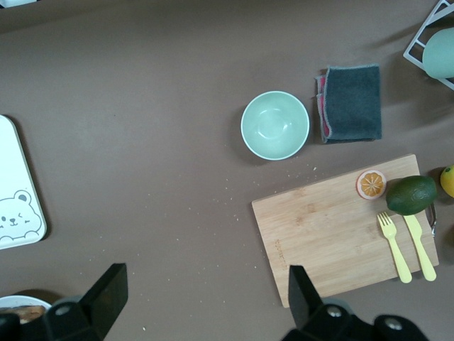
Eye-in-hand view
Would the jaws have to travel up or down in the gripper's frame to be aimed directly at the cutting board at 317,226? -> Down
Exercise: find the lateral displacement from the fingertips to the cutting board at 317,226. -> Right 7.5 inches
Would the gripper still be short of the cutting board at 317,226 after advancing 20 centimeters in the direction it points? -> Yes
